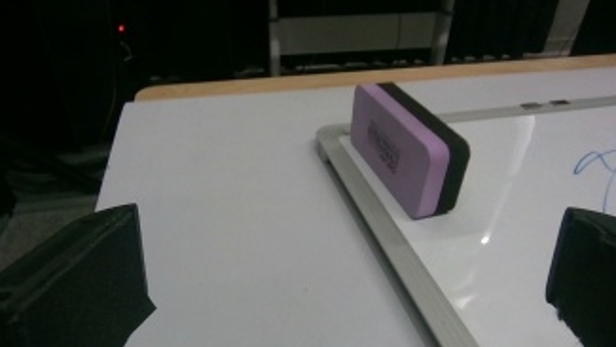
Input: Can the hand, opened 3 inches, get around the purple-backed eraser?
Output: yes
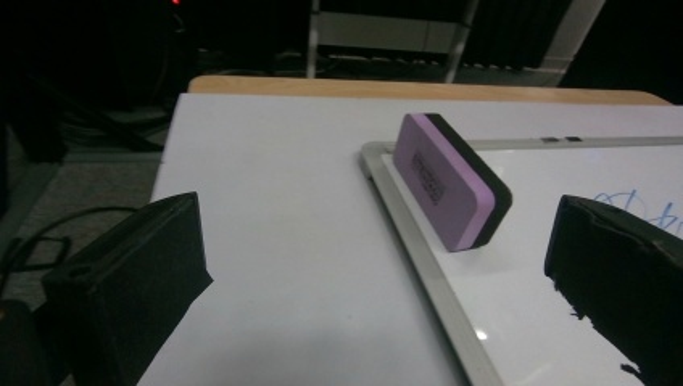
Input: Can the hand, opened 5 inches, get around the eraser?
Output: yes
